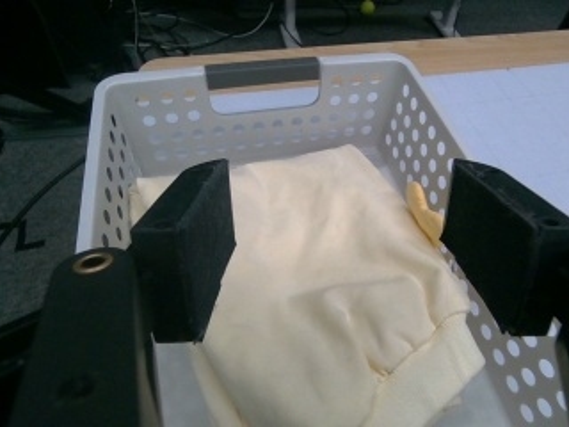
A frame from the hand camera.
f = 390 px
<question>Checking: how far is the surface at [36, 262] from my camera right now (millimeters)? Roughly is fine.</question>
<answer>The camera is 1012 mm from the surface at [36, 262].</answer>
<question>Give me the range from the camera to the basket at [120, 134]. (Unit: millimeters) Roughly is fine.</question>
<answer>Roughly 256 mm.</answer>
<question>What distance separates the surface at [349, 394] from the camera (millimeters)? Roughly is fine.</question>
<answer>Somewhere near 162 mm.</answer>
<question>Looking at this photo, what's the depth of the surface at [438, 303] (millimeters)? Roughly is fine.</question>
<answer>Around 195 mm.</answer>
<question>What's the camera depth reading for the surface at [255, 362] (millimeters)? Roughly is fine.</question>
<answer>Its depth is about 173 mm.</answer>
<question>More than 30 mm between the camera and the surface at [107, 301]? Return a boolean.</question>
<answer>True</answer>
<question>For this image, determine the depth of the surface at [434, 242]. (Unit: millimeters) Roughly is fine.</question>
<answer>Close to 225 mm.</answer>
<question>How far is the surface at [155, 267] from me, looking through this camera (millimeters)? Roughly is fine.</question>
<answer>The depth is 78 mm.</answer>
